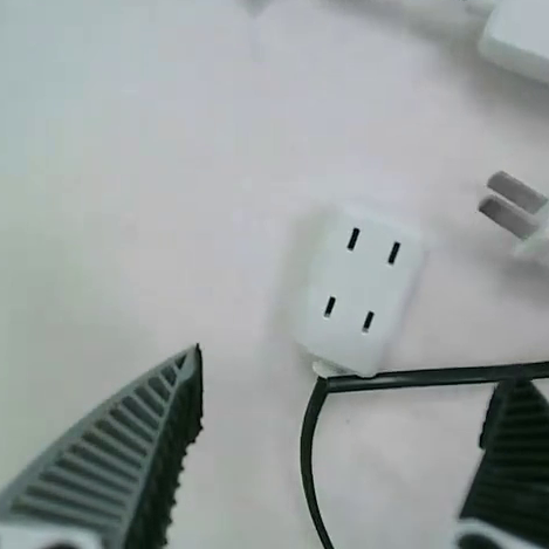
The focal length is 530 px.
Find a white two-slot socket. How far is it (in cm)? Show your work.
Position in the image: (369, 256)
Endpoints: (329, 363), (383, 215)
Apparent span = √((383 − 329)² + (363 − 215)²) = 158 px
Actual span ≈ 5.1 cm
Distance from the camera = focal length × actual span ÷ apparent span = 530 × 5.1 ÷ 158 = 17.1 cm
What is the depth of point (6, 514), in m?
0.078
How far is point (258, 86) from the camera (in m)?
0.179
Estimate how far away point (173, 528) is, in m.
0.214
